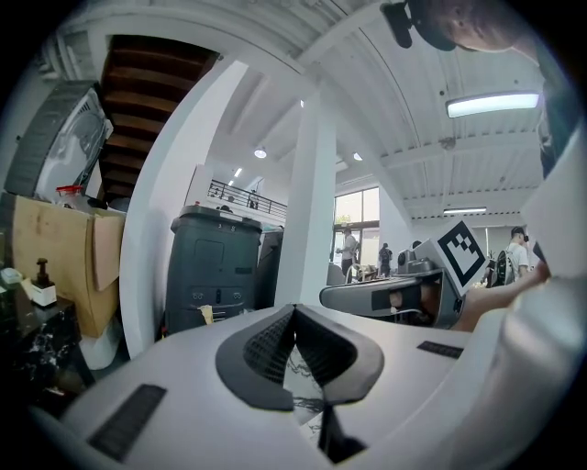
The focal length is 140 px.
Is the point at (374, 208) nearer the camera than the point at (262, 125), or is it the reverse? point at (262, 125)
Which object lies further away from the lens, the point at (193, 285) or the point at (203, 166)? point at (203, 166)
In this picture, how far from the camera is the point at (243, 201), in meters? 5.94
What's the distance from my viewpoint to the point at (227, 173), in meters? 5.23
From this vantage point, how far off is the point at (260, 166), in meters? 5.52
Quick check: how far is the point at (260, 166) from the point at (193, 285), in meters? 5.94
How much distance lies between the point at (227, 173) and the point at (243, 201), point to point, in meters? 1.39
